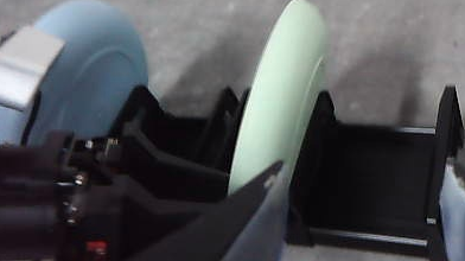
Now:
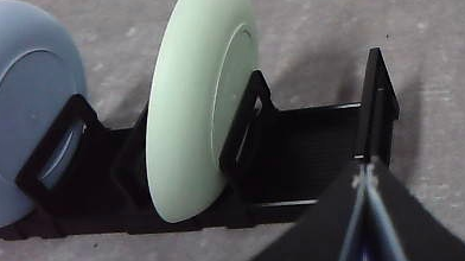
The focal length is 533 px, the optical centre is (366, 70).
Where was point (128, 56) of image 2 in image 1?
[184, 24]
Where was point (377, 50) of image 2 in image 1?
[453, 89]
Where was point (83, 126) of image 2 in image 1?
[145, 113]
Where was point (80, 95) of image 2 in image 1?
[143, 86]
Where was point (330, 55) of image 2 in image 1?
[393, 57]
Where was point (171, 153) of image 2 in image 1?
hidden
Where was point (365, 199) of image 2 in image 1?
on the gripper
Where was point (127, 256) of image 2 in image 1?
hidden
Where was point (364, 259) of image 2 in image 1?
on the gripper
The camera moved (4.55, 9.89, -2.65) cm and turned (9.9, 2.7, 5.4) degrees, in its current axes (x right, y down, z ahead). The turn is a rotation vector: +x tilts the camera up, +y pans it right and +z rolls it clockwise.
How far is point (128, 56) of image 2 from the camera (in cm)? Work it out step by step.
Same point in image 1: (184, 24)
Lens distortion: small
Corrected for the turn = (184, 24) rotated by (-9.9, -2.7, -5.4) degrees = (156, 135)
Disparity in y = 135 - 56 = 79 px
Pixels from centre = 135 - 70 = 65 px
Depth = (focal length * move down - pixels from centre * move ahead) / disparity = (533 * 9.89 - 65 * (-2.65)) / 79 = (5271.37 - (-172.25)) / 79 = 5443.62 / 79 = 68.9 cm
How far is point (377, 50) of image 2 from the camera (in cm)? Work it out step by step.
Same point in image 1: (453, 89)
Lens distortion: small
Corrected for the turn = (453, 89) rotated by (-9.9, -2.7, -5.4) degrees = (435, 175)
Disparity in y = 175 - 50 = 125 px
Pixels from centre = 175 - 70 = 105 px
Depth = (focal length * move down - pixels from centre * move ahead) / disparity = (533 * 9.89 - 105 * (-2.65)) / 125 = (5271.37 - (-278.25)) / 125 = 5549.62 / 125 = 44.4 cm
